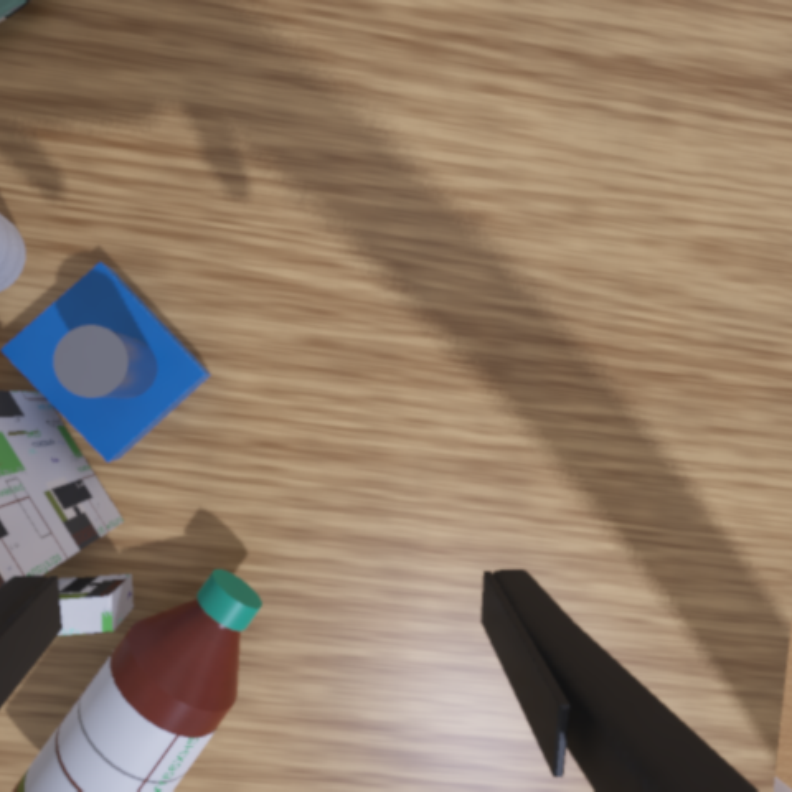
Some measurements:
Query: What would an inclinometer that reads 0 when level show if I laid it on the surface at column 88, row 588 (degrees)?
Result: 89
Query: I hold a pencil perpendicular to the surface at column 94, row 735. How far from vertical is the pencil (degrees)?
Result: 31
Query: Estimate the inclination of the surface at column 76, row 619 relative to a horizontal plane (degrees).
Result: 0
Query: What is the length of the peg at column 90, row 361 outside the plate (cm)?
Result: 4.8
